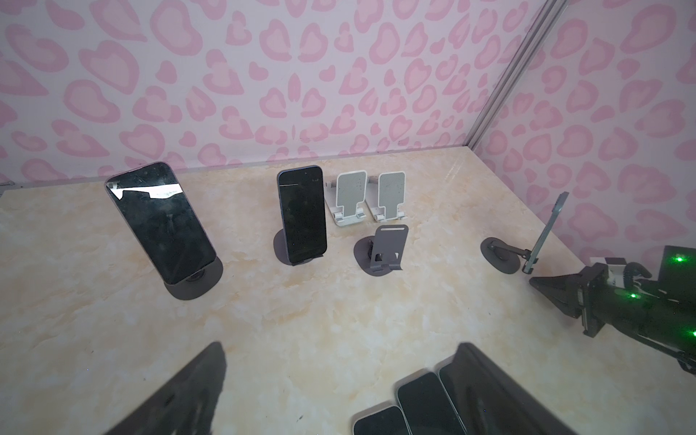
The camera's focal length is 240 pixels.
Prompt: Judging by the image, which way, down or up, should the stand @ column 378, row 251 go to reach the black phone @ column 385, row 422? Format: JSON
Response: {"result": "down"}

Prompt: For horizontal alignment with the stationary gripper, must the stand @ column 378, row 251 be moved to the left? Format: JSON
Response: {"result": true}

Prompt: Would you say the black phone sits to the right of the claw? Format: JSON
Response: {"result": true}

